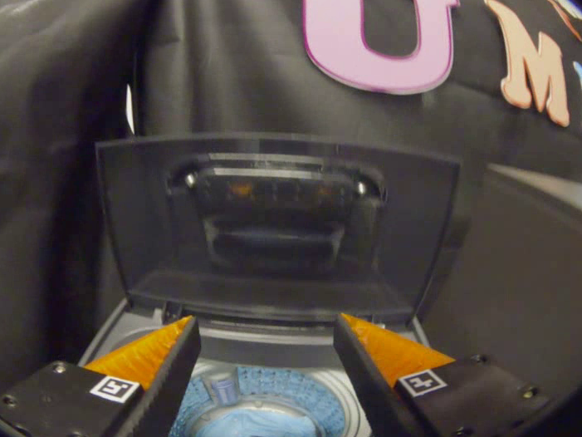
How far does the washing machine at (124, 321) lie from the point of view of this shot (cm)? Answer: ~26.5 cm
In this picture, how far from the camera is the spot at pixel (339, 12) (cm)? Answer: ~30.2 cm
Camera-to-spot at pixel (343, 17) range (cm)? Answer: ~30.6 cm
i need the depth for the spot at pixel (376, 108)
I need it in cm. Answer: ~38.5 cm
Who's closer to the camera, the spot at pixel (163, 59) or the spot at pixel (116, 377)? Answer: the spot at pixel (116, 377)
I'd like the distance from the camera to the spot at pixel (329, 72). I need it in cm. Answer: ~35.7 cm
